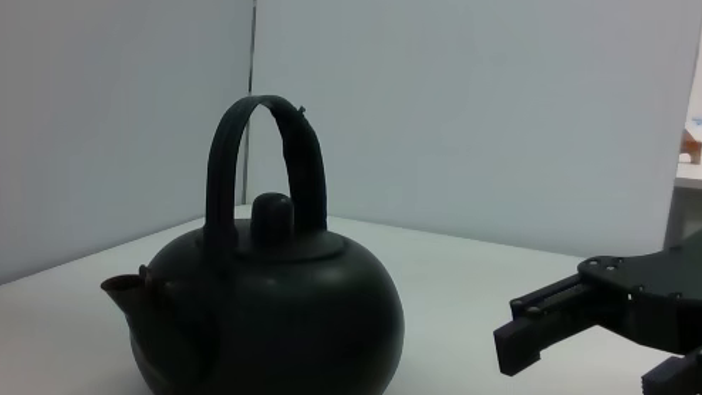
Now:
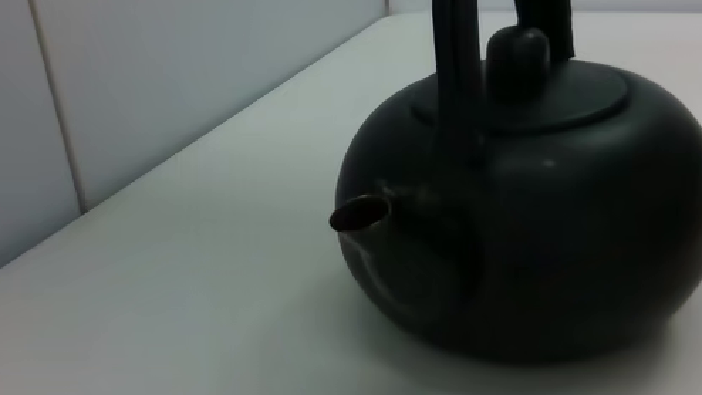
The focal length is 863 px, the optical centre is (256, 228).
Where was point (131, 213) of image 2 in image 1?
out of view
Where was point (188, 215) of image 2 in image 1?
[26, 319]
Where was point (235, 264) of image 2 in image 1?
[54, 357]
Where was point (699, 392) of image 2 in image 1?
out of view
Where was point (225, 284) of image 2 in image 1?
[41, 370]
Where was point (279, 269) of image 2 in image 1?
[89, 364]
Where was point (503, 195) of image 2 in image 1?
[239, 300]
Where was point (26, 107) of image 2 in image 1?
out of view
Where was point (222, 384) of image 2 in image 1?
out of view
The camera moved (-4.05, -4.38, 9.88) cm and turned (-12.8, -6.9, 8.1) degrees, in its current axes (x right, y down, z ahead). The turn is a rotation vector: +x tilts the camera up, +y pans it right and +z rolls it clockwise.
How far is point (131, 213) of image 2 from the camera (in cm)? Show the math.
In image 1: out of view, so can't triangulate
Estimated depth ≈ 46.7 cm
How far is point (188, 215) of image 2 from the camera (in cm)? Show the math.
In image 1: (26, 319)
Lens distortion: small
With the camera's turn undone = (26, 319) rotated by (12.8, 6.9, -8.1) degrees = (136, 149)
Shift in y = 149 - 215 = -66 px
Pixels from centre = 149 - 228 = -79 px
Depth = (focal length * move down - pixels from centre * move ahead) / shift = (863 * (-4.38) - (-79) * 9.88) / (-66) = (-3779.94 - (-780.52)) / (-66) = -2999.42 / (-66) = 45.4 cm
